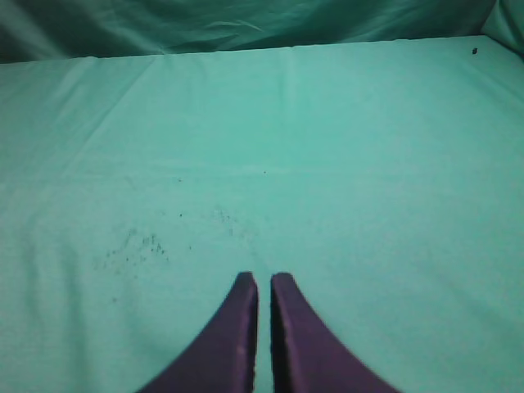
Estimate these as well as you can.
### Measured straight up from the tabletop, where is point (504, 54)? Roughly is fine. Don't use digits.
zero centimetres

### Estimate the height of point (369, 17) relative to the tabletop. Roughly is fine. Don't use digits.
three centimetres

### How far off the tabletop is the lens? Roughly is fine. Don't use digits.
twenty-two centimetres

